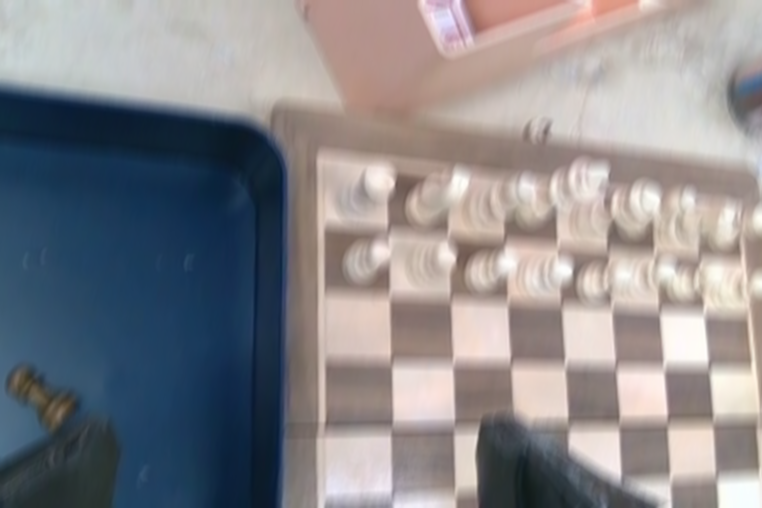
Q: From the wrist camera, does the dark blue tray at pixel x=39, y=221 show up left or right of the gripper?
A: left
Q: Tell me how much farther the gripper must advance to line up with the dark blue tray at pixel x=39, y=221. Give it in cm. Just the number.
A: 14.9
